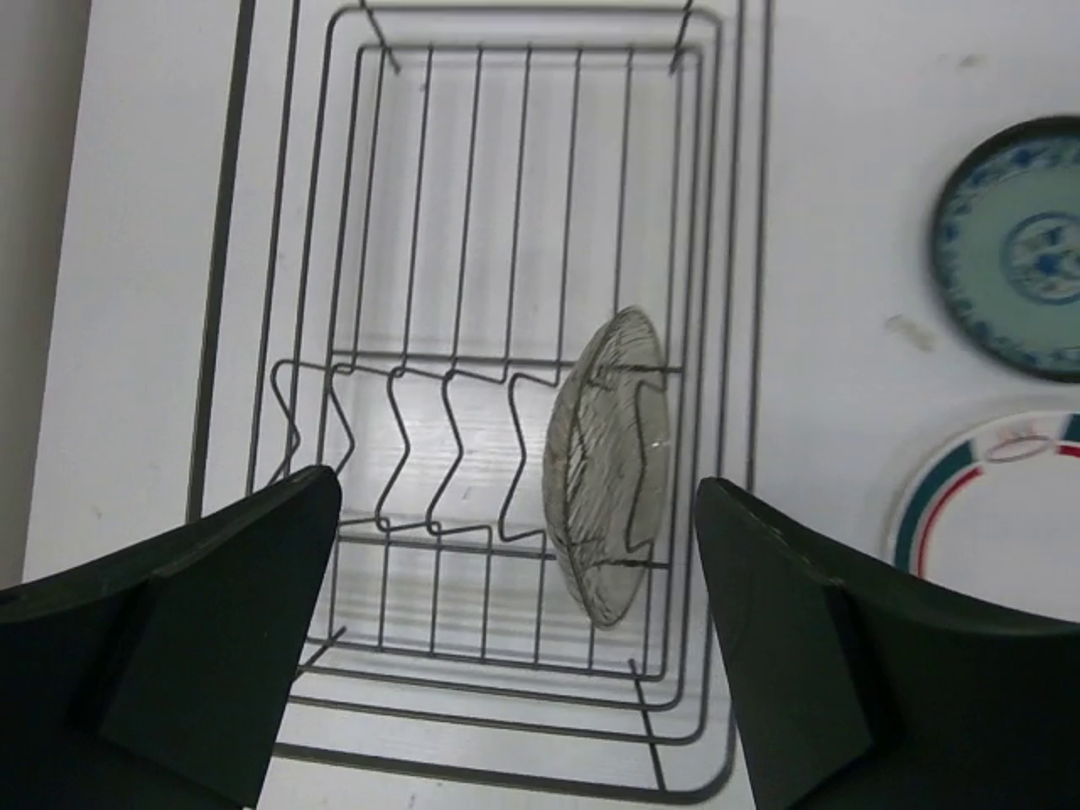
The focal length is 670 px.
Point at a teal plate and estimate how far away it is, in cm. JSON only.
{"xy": [1006, 218], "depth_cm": 37.8}
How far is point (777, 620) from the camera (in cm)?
10.0
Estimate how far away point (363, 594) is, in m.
0.400
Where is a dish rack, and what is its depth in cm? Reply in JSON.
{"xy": [475, 181], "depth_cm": 41.3}
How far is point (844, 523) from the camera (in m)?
0.378
